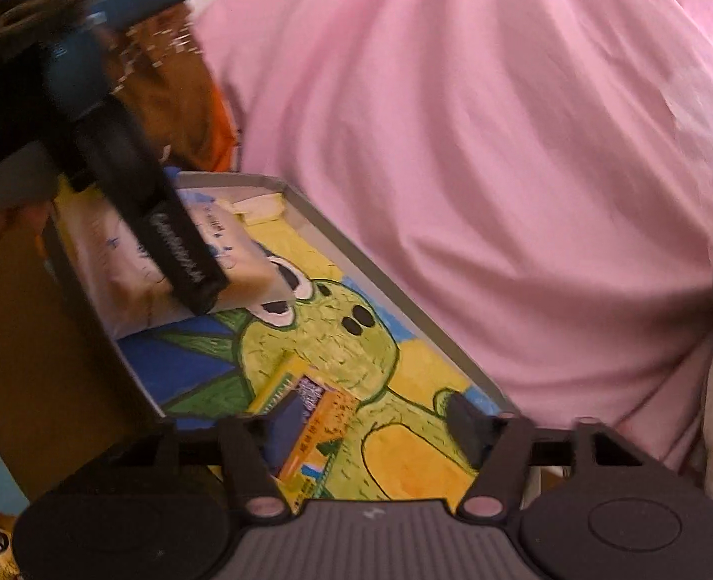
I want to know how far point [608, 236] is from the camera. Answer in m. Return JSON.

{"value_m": 0.335}

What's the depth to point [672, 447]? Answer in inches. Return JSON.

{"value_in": 11.3}

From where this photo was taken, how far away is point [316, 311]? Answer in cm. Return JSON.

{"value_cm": 29.4}

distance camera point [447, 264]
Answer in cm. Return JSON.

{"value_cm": 34.5}

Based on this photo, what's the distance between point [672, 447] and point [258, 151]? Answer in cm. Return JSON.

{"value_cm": 58.1}

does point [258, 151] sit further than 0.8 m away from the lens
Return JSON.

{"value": false}

